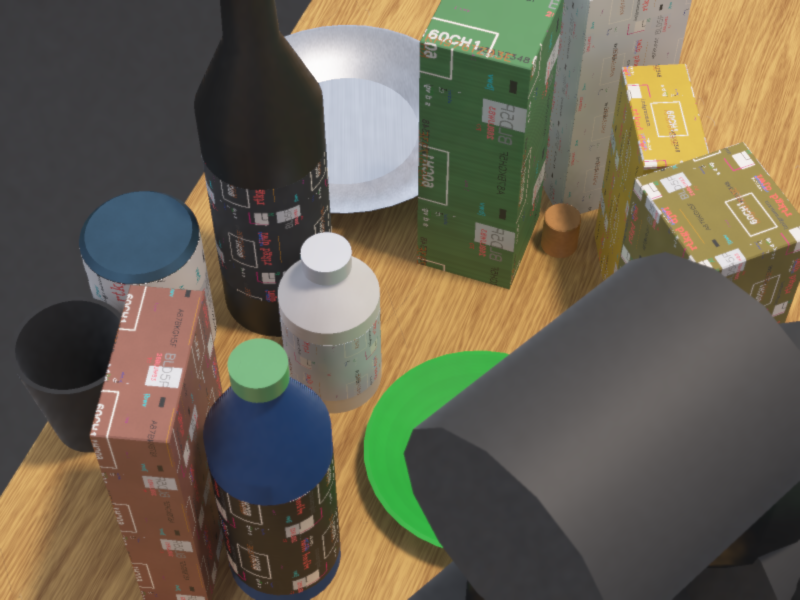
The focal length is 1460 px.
[request] For this image, determine the depth of the bottle located at column 332, row 323.
[reply] ~87.6 cm.
[request] How far from the camera would you say the box located at column 484, row 133 is?
[reply] ~89.6 cm.
[request] The surface at column 573, row 516 or the cylinder located at column 561, row 230: which one is farther away from the camera?
[reply] The cylinder located at column 561, row 230.
[request] What is the depth value of the surface at column 733, row 527?
[reply] ~49.6 cm.
[request] Let me know the depth of the surface at column 184, row 128.
[reply] ~197.4 cm.
[request] How far back from the lens is the surface at column 773, row 280?
[reply] ~79.5 cm.
[request] How far off is the cylinder located at column 561, row 230 from the box located at column 484, row 133?
[reply] ~13.3 cm.
[request] Does the surface at column 0, row 237 appear deeper in the image than the surface at column 327, row 325?
[reply] Yes.
